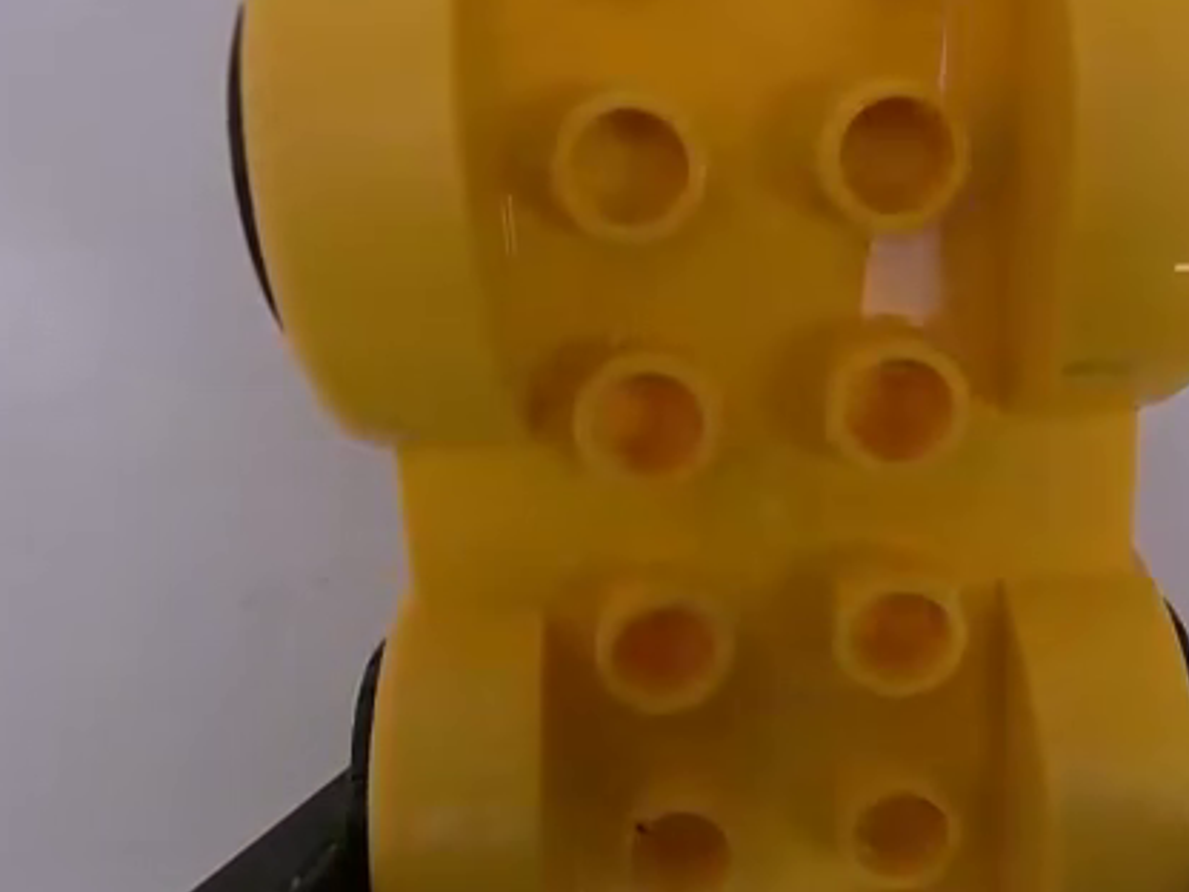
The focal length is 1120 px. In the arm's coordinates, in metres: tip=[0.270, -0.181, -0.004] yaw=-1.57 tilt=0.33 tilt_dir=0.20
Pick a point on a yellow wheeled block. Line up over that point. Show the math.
Yellow wheeled block: pixel (761, 130)
Spot straight below the gripper: (770, 810)
Gap right in the image: about 0.001 m
Gap up in the image: about 0.054 m
Image right, in the arm's axes = (cos(yaw), sin(yaw)) = (cos(-1.57), sin(-1.57)) = (0.001, -1.000)
Image up, in the arm's axes = (-sin(yaw), cos(yaw)) = (1.000, 0.001)
Move = gap right * image right + gap up * image up = 0.001 * (0.001, -1.000) + 0.054 * (1.000, 0.001) = (0.054, -0.001) m
New position = tip + move = (0.270, -0.181) + (0.054, -0.001) = (0.324, -0.182) m
Distance to move = sqrt(0.054^2 + (-0.001)^2) = 0.054 m
Lined up before moving (within 0.02 m)? 0.054 >= 0.02, so no
